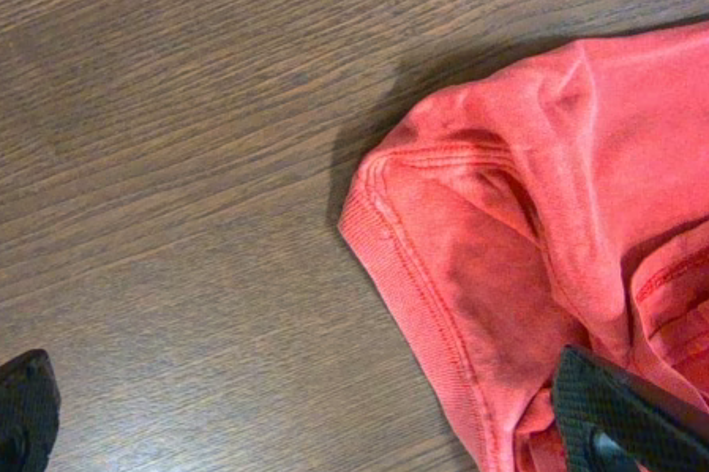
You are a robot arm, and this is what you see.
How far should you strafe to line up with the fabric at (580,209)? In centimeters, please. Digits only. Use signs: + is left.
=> -10.1
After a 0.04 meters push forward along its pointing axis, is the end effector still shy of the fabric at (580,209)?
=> yes
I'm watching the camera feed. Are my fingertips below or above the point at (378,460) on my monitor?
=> above
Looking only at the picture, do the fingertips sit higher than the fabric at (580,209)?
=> no
